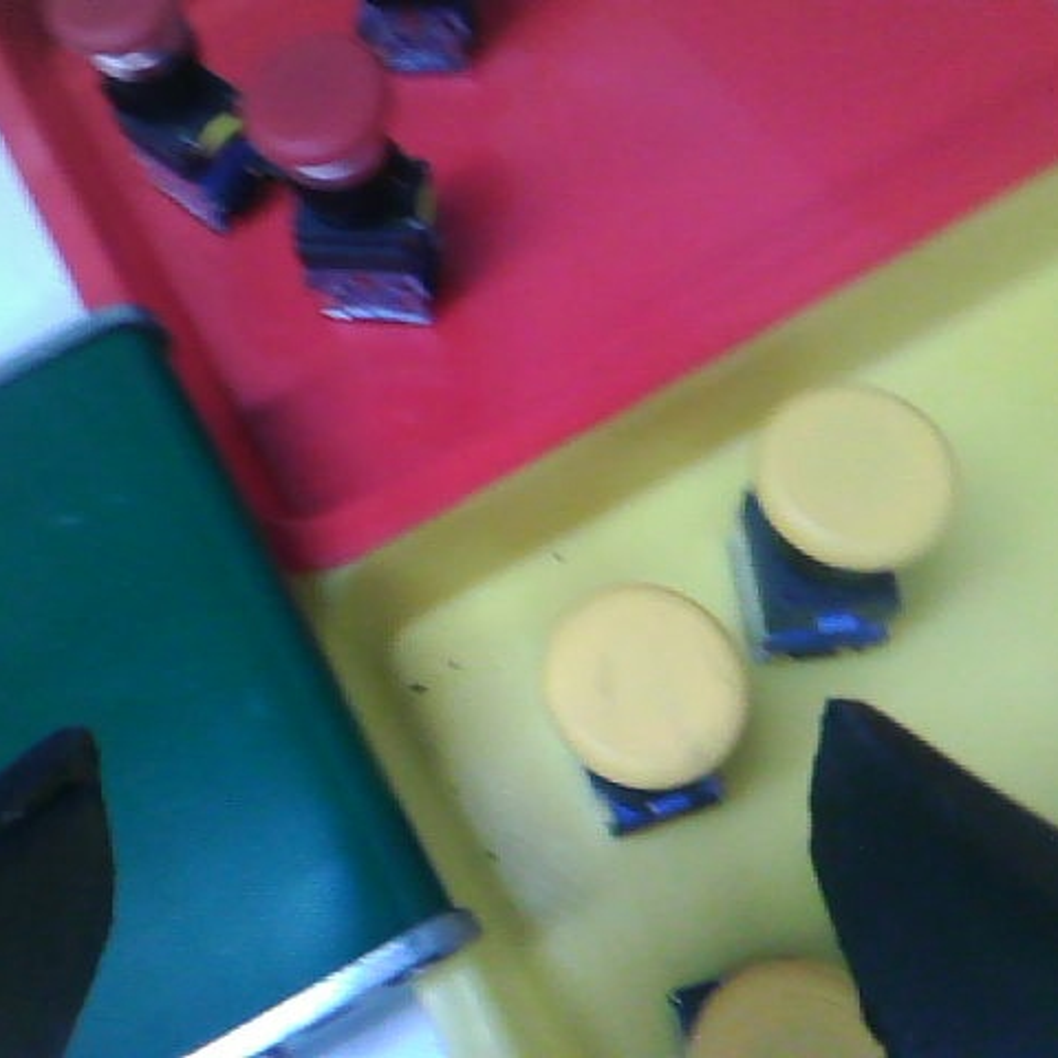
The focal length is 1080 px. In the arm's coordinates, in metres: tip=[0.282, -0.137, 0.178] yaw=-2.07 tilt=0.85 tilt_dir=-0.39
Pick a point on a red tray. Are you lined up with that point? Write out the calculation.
Red tray: at (666, 170)
Going straight down, the gripper lands at: (564, 953)
Offset right in the image: about 0.047 m
Offset up in the image: about 0.221 m
Image right, in the arm's axes = (cos(yaw), sin(yaw)) = (cos(-2.07), sin(-2.07)) = (-0.479, -0.878)
Image up, in the arm's axes = (-sin(yaw), cos(yaw)) = (0.878, -0.479)
Move = offset right * image right + offset up * image up = 0.047 * (-0.479, -0.878) + 0.221 * (0.878, -0.479) = (0.172, -0.147) m
Goal = tip + move = (0.282, -0.137) + (0.172, -0.147) = (0.454, -0.284) m
Length of the move = sqrt(0.172^2 + (-0.147)^2) = 0.226 m
Lined up (within 0.02 m)? 0.226 >= 0.02, so no
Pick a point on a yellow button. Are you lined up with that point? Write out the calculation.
Yellow button: at (642, 682)
Going straight down, the gripper lands at: (564, 953)
Offset right in the image: about 0.022 m
Offset up in the image: about 0.039 m
Image right, in the arm's axes = (cos(yaw), sin(yaw)) = (cos(-2.07), sin(-2.07)) = (-0.479, -0.878)
Image up, in the arm's axes = (-sin(yaw), cos(yaw)) = (0.878, -0.479)
Move = offset right * image right + offset up * image up = 0.022 * (-0.479, -0.878) + 0.039 * (0.878, -0.479) = (0.024, -0.038) m
Goal = tip + move = (0.282, -0.137) + (0.024, -0.038) = (0.306, -0.175) m
Length of the move = sqrt(0.024^2 + (-0.038)^2) = 0.045 m
Lined up (within 0.02 m)? 0.045 >= 0.02, so no
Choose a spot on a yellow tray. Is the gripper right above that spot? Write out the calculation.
Yellow tray: at (1015, 325)
Going straight down, the gripper lands at: (564, 953)
Offset right in the image: about 0.135 m
Offset up in the image: about 0.158 m
Image right, in the arm's axes = (cos(yaw), sin(yaw)) = (cos(-2.07), sin(-2.07)) = (-0.479, -0.878)
Image up, in the arm's axes = (-sin(yaw), cos(yaw)) = (0.878, -0.479)
Move = offset right * image right + offset up * image up = 0.135 * (-0.479, -0.878) + 0.158 * (0.878, -0.479) = (0.074, -0.194) m
Goal = tip + move = (0.282, -0.137) + (0.074, -0.194) = (0.356, -0.331) m
Length of the move = sqrt(0.074^2 + (-0.194)^2) = 0.208 m
Lined up (within 0.02 m)? 0.208 >= 0.02, so no
